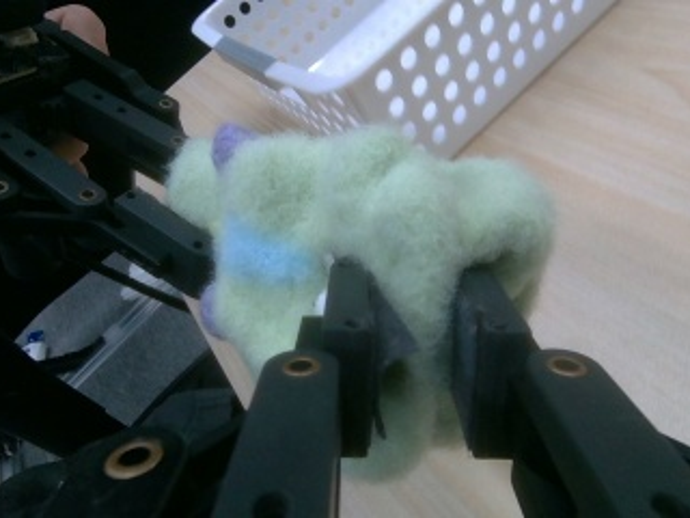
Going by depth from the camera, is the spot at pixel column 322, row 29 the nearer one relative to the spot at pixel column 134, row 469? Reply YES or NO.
NO
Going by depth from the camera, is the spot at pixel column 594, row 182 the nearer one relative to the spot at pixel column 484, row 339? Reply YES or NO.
NO
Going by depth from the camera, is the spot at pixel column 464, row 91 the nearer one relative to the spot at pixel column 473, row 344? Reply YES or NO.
NO
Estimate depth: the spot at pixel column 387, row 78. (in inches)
8.0
